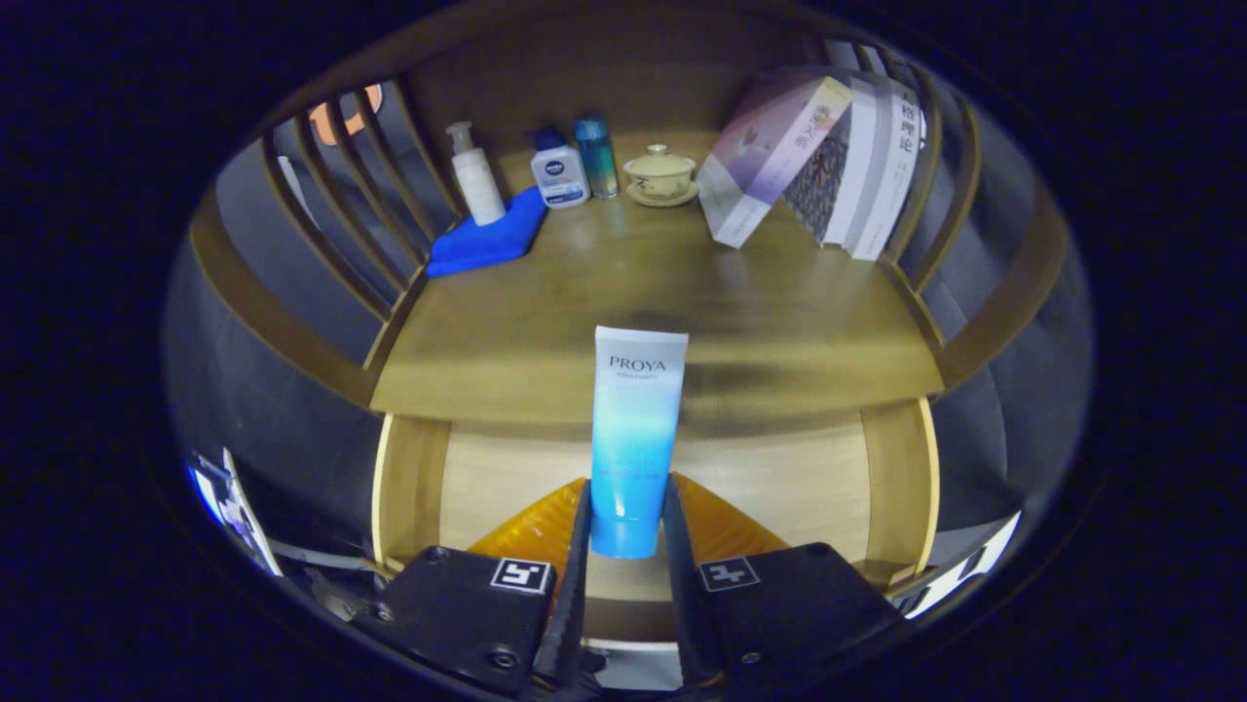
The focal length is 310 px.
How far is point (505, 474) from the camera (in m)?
0.290
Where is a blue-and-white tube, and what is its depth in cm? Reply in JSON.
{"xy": [634, 439], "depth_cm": 11.6}
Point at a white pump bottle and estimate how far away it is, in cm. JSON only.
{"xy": [476, 175], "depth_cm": 28.7}
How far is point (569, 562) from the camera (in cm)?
6.9
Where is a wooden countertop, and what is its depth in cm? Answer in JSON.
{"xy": [760, 341], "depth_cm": 21.5}
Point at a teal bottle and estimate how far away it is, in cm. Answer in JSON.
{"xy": [596, 155], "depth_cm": 30.0}
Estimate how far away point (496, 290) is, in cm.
28.4
